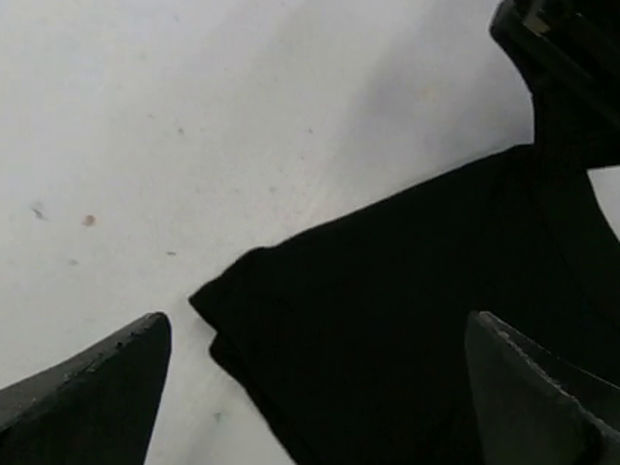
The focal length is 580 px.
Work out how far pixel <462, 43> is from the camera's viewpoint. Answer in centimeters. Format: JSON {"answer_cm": 36.4}
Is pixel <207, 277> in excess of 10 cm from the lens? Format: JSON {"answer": true}
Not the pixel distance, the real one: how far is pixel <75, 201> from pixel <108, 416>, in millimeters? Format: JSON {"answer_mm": 222}
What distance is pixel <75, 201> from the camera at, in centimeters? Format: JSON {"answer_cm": 31.0}
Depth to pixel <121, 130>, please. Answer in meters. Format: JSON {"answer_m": 0.324}
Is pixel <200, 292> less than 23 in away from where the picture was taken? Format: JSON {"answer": true}
